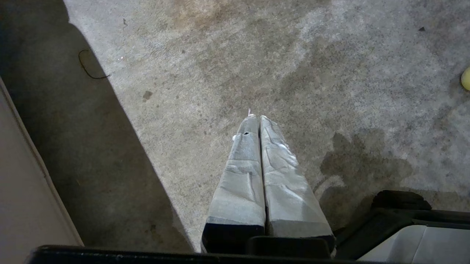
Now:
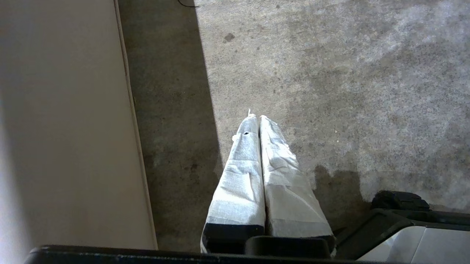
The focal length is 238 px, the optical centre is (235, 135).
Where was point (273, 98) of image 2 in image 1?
[206, 139]
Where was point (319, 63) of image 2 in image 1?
[238, 92]
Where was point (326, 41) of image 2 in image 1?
[238, 69]
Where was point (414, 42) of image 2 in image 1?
[321, 45]
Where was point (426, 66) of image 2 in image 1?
[341, 64]
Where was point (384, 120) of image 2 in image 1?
[318, 126]
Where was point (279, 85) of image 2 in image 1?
[208, 125]
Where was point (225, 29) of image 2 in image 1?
[141, 88]
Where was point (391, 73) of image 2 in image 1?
[310, 80]
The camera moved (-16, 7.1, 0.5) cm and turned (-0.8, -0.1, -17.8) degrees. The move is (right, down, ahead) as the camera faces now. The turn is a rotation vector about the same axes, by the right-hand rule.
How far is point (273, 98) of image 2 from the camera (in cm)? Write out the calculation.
Same point in image 1: (206, 139)
Lens distortion: small
Corrected for the turn = (206, 139) rotated by (0.8, 0.1, 17.8) degrees = (207, 127)
Shift in x = 207 - 273 = -66 px
Pixels from centre = 207 - 235 = -28 px
Depth = (focal length × move right - pixels from centre × move ahead) / shift = (238 × (-16) - (-28) × 0.5) / (-66) = (-3808 - (-14)) / (-66) = -3794 / (-66) = 57.5 cm
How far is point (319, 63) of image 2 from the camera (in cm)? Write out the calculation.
Same point in image 1: (238, 92)
Lens distortion: small
Corrected for the turn = (238, 92) rotated by (0.8, 0.1, 17.8) degrees = (252, 92)
Shift in x = 252 - 319 = -67 px
Pixels from centre = 252 - 235 = 17 px
Depth = (focal length × move right - pixels from centre × move ahead) / shift = (238 × (-16) - 17 × 0.5) / (-67) = (-3808 - 8.5) / (-67) = -3816.5 / (-67) = 57.0 cm
